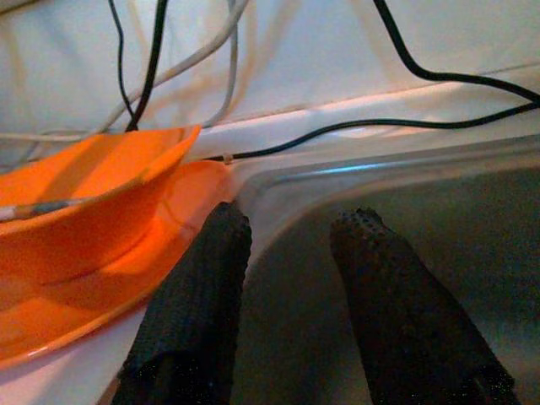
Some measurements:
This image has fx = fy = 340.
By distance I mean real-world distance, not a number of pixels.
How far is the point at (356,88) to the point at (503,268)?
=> 8 inches
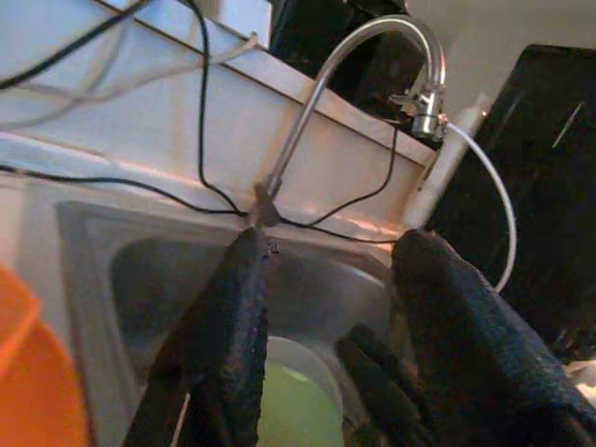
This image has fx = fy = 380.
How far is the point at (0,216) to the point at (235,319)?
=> 15 inches
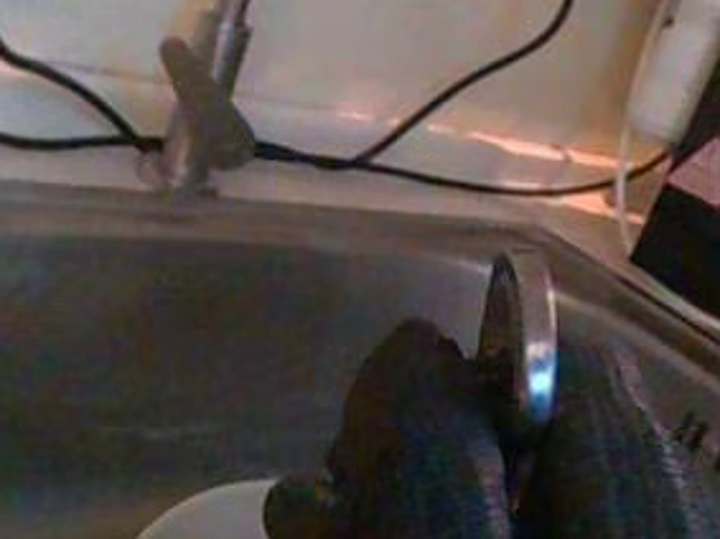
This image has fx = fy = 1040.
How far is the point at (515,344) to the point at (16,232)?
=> 16 inches
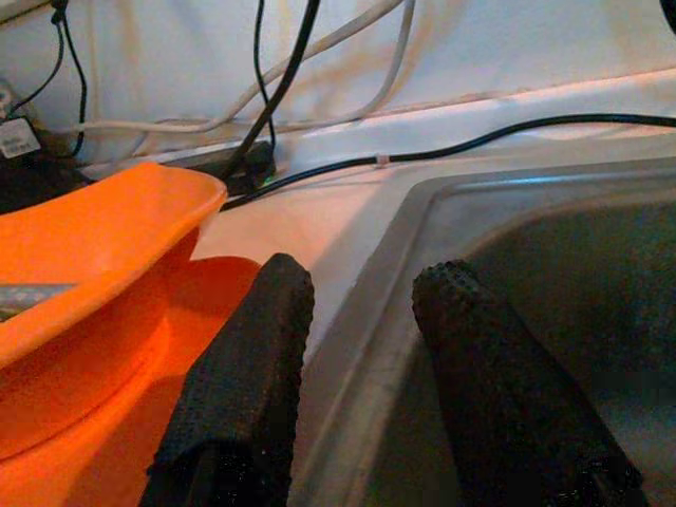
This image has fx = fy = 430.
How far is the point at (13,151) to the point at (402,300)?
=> 19 inches
